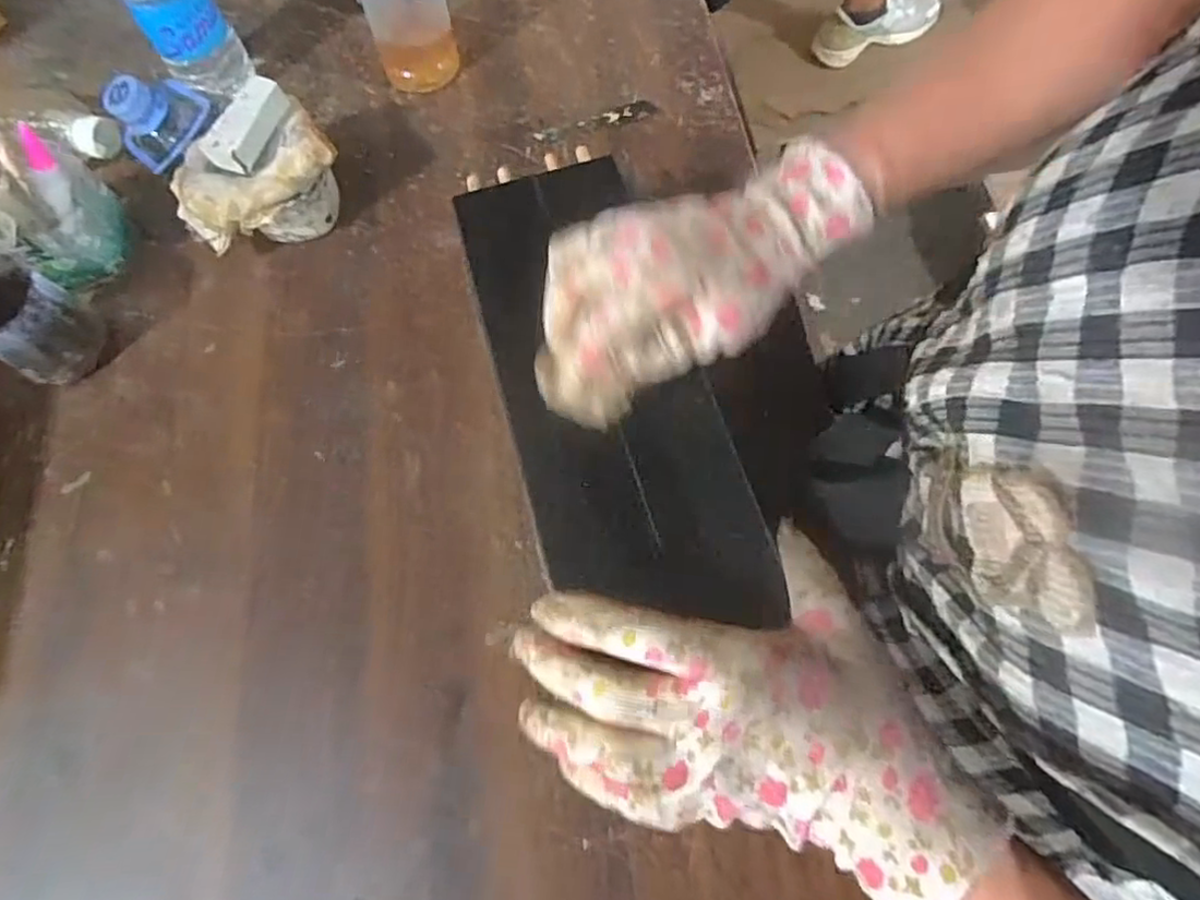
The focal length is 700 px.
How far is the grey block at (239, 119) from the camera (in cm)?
48.8
